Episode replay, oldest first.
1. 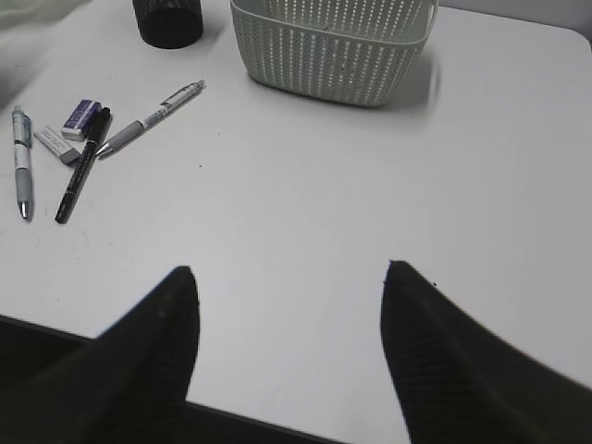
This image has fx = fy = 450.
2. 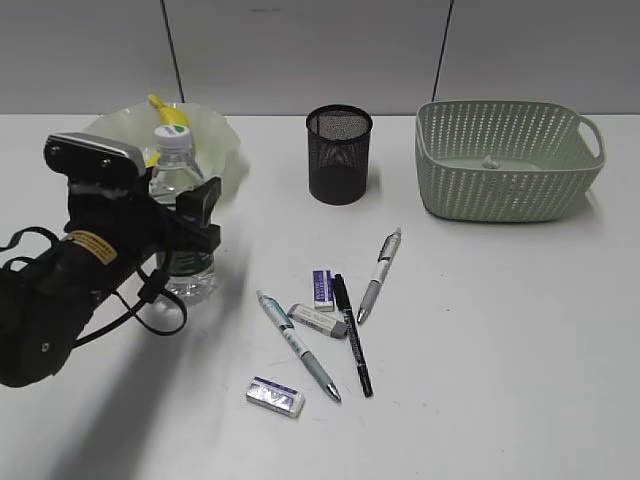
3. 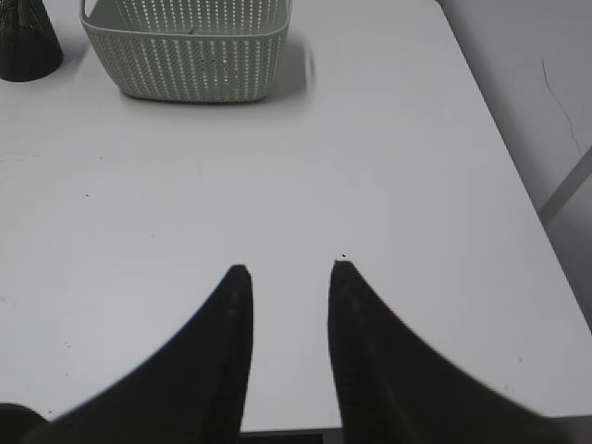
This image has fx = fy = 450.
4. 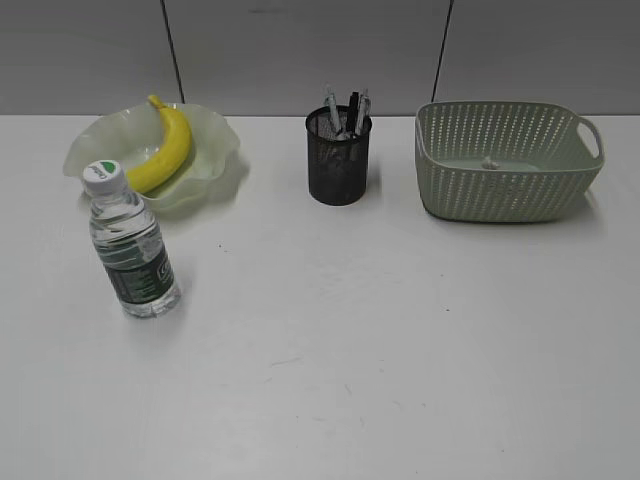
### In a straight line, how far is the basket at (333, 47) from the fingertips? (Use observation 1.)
Approximately 14.1 in.

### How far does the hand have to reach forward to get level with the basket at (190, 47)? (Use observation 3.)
Around 13.8 in forward.

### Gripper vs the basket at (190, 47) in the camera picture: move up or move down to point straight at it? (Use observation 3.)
That's a move up.

